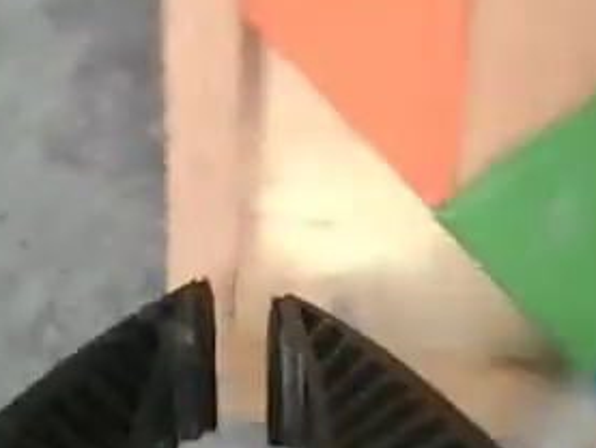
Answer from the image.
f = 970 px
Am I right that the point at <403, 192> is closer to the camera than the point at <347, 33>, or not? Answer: no
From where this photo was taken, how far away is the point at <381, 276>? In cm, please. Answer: 14.4 centimetres
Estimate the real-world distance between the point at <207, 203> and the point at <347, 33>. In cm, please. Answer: 3.1 centimetres
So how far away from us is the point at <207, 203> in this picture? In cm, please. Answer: 13.0 centimetres
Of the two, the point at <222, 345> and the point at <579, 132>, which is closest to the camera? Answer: the point at <579, 132>
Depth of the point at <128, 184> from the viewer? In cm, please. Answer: 13.8 centimetres
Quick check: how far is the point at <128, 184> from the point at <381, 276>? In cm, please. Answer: 3.9 centimetres
